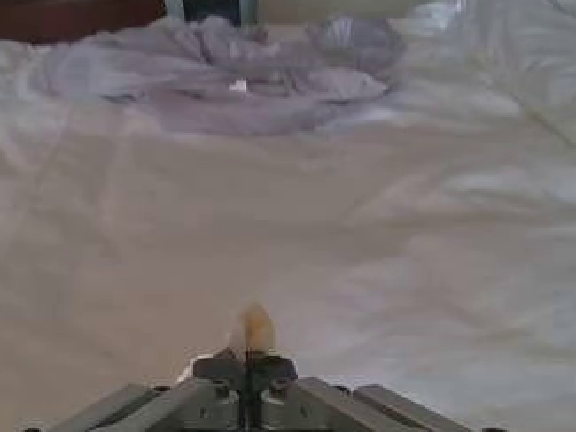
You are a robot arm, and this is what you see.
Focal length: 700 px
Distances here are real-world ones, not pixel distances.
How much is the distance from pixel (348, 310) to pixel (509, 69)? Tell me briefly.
Roughly 65.0 cm in a straight line.
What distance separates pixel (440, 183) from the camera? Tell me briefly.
74.7 cm or so.
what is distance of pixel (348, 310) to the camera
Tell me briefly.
Around 57.1 cm.
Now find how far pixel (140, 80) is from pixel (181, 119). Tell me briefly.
Roughly 15.0 cm in a straight line.
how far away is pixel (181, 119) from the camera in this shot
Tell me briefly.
Estimated at 95.8 cm.
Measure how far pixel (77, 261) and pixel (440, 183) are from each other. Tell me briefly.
Roughly 38.0 cm in a straight line.
